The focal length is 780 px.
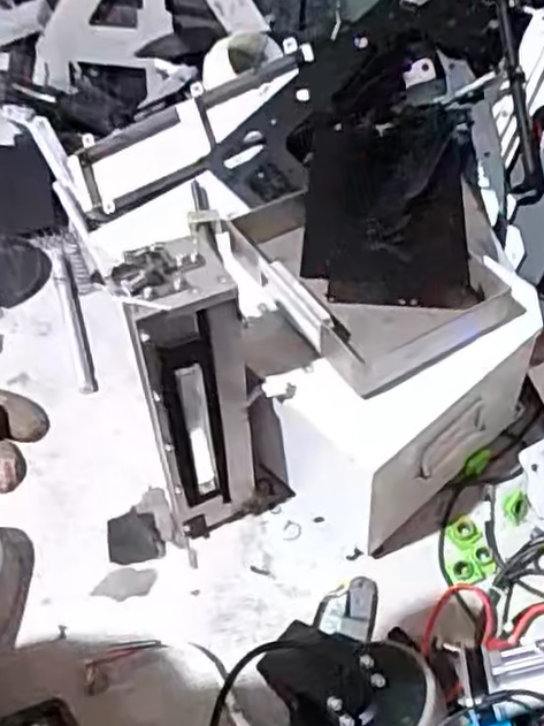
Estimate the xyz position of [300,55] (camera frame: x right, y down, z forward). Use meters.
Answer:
(0.041, -0.366, 0.977)

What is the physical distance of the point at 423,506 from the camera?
0.846m

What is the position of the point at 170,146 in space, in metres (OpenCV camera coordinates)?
(-0.119, -0.267, 1.036)

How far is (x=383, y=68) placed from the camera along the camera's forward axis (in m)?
0.935

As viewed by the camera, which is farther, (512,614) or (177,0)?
(177,0)

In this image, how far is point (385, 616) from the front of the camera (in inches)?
30.97

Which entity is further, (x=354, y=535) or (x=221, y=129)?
(x=221, y=129)

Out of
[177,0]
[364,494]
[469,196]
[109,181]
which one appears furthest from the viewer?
[177,0]

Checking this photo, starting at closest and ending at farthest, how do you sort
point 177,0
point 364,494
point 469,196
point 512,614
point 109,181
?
point 512,614, point 364,494, point 469,196, point 109,181, point 177,0

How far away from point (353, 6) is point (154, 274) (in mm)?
589

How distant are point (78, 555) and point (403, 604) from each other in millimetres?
361

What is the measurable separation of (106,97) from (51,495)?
2.252 feet

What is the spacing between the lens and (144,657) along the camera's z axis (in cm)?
79.1

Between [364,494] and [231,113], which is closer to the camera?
[364,494]

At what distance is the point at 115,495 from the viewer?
3.086 feet

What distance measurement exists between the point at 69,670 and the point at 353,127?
0.668 m

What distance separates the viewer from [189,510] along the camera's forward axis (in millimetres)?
813

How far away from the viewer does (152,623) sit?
2.674 ft

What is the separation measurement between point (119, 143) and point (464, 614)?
0.715m

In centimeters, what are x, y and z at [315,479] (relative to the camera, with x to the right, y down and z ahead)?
(5.2, 13.4, 87.8)

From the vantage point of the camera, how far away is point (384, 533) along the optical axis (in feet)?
2.728

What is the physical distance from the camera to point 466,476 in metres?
0.871

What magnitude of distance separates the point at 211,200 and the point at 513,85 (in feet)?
1.283
